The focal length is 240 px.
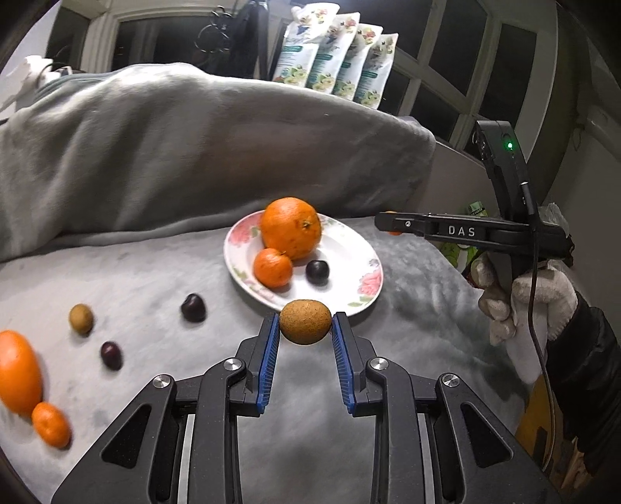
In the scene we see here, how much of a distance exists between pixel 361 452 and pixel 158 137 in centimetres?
35.5

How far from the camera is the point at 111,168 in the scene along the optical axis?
7.42 inches

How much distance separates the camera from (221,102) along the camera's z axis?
0.204 meters

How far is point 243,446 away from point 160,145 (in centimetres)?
29.4

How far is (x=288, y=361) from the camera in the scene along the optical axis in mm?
190

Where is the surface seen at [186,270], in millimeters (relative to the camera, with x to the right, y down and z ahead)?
(-129, 13, 235)

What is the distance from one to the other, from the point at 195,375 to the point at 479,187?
837 mm

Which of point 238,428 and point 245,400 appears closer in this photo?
point 245,400

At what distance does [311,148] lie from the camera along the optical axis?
299mm

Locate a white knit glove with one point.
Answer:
(539,306)

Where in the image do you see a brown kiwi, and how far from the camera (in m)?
[305, 321], 0.112 m

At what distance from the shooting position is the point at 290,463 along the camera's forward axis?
0.121 meters

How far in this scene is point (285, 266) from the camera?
231mm

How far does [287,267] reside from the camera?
233mm

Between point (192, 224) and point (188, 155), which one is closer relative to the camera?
point (188, 155)

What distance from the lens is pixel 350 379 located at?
0.074m

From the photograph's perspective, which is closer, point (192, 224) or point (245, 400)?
point (245, 400)

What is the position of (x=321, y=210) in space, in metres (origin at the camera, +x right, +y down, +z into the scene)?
(0.025, -0.078, 0.382)

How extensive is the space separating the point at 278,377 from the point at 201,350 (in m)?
0.069
